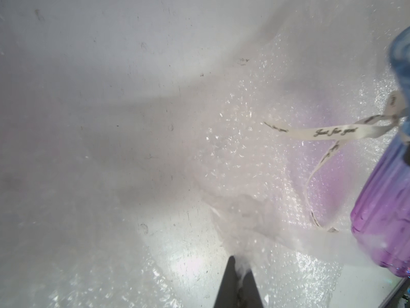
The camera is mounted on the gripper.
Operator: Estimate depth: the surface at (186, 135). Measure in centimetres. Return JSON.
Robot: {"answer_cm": 15.6}
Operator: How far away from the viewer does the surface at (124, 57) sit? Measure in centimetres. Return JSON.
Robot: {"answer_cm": 13.9}
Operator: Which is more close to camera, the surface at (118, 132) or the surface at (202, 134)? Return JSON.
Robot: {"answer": "surface at (118, 132)"}
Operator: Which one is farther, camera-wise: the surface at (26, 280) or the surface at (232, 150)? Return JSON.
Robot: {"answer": "surface at (232, 150)"}
